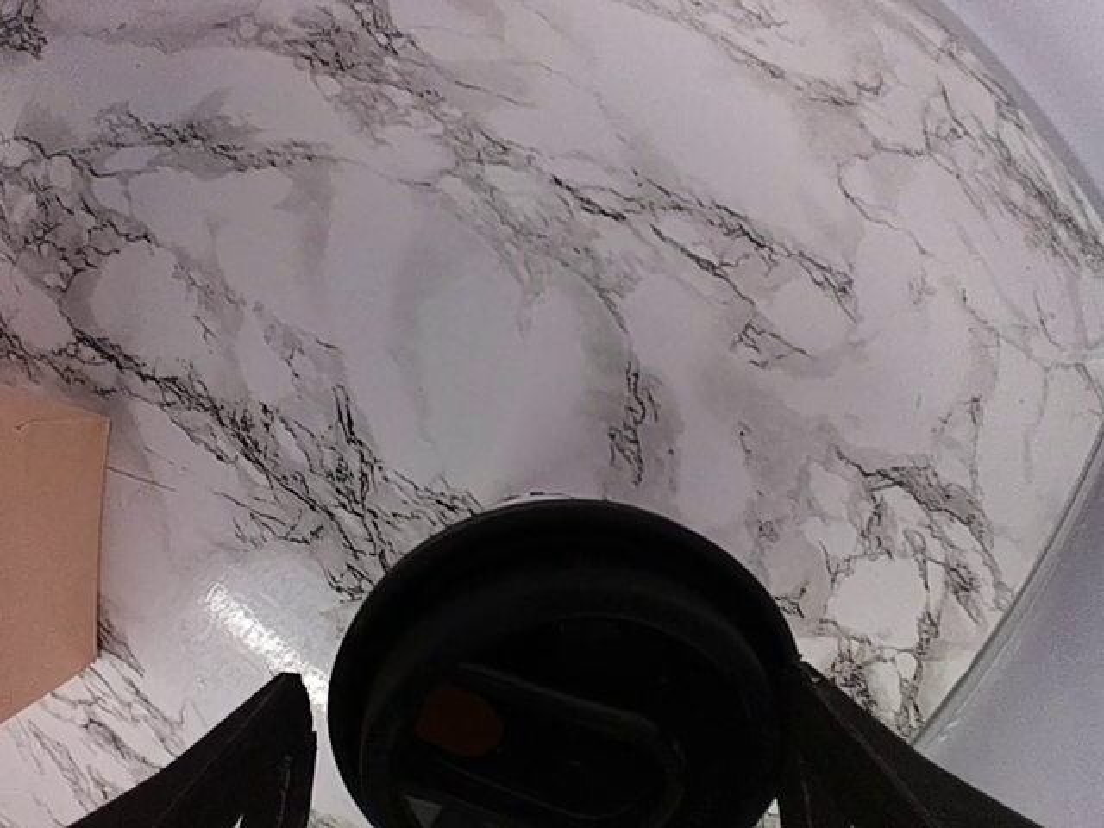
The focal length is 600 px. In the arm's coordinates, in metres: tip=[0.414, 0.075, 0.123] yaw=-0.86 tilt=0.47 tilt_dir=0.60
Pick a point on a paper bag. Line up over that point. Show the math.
Paper bag: at (52, 440)
Going straight down, the gripper lands at: (544, 711)
Offset right in the image ≈ -0.164 m
Offset up in the image ≈ 0.045 m
Image right, in the arm's axes = (cos(yaw), sin(yaw)) = (cos(-0.86), sin(-0.86)) = (0.652, -0.758)
Image up, in the arm's axes = (-sin(yaw), cos(yaw)) = (0.758, 0.652)
Move = offset right × image right + offset up × image up = -0.164 × (0.652, -0.758) + 0.045 × (0.758, 0.652) = (-0.073, 0.154) m
Goal = tip + move = (0.414, 0.075) + (-0.073, 0.154) = (0.341, 0.229) m
Distance to move = √((-0.073)² + 0.154²) = 0.170 m
Lined up to begin with (within 0.02 m)? 0.170 ≥ 0.02, so no
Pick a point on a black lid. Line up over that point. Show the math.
Black lid: at (564, 663)
Going straight down, the gripper lands at: (544, 711)
Offset right in the image ≈ 0.003 m
Offset up in the image ≈ 0.012 m
Image right, in the arm's axes = (cos(yaw), sin(yaw)) = (cos(-0.86), sin(-0.86)) = (0.652, -0.758)
Image up, in the arm's axes = (-sin(yaw), cos(yaw)) = (0.758, 0.652)
Move = offset right × image right + offset up × image up = 0.003 × (0.652, -0.758) + 0.012 × (0.758, 0.652) = (0.011, 0.006) m
Goal = tip + move = (0.414, 0.075) + (0.011, 0.006) = (0.425, 0.081) m
Distance to move = √(0.011² + 0.006²) = 0.013 m
Lined up to begin with (within 0.02 m)? 0.013 < 0.02, so yes
